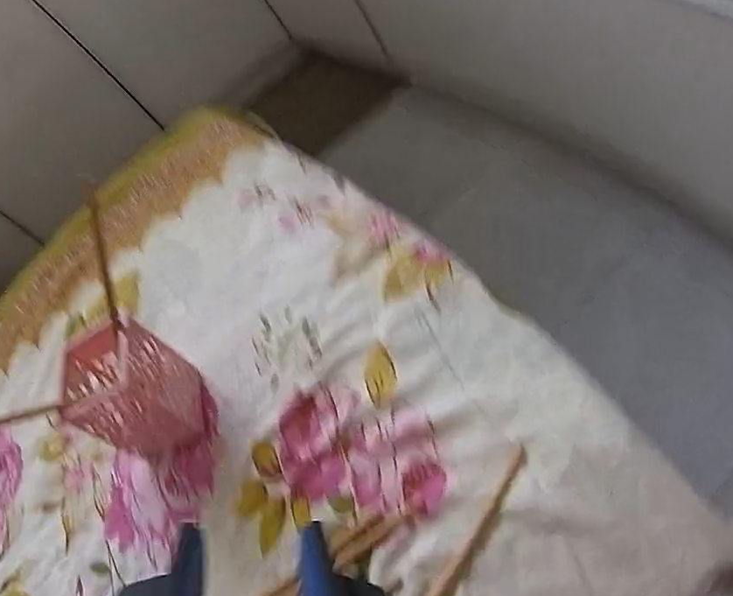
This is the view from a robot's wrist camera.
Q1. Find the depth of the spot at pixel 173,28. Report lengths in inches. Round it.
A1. 43 inches.

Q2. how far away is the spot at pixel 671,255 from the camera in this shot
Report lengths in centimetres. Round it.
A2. Roughly 69 centimetres.

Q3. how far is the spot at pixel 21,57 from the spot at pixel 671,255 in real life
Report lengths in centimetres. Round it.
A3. About 123 centimetres, straight-line.

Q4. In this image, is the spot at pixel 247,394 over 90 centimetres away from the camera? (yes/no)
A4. No

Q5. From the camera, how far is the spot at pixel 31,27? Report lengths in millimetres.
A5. I'd estimate 880 millimetres.

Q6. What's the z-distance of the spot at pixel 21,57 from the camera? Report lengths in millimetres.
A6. 897 millimetres or so.

